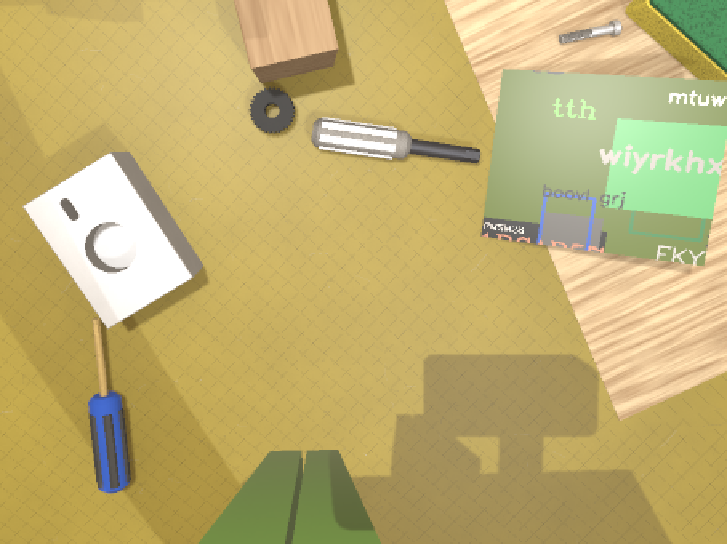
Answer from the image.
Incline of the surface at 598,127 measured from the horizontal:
22 deg
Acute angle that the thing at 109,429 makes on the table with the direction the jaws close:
89 deg
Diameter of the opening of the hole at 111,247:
30 millimeters
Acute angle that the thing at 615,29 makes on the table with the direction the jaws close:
10 deg
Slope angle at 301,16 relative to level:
0 deg
